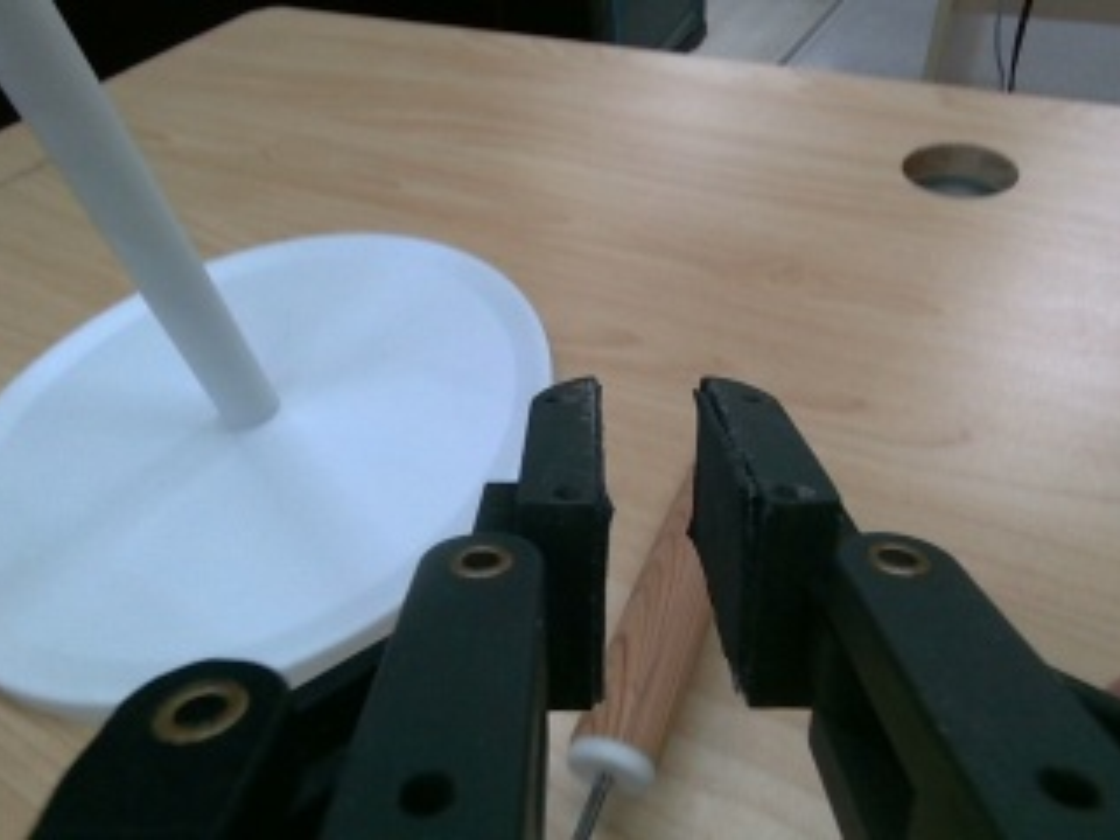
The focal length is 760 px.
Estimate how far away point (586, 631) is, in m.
0.080
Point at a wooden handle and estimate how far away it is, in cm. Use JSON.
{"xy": [663, 621], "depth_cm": 17.7}
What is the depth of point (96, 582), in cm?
21.8
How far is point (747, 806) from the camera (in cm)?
17.0
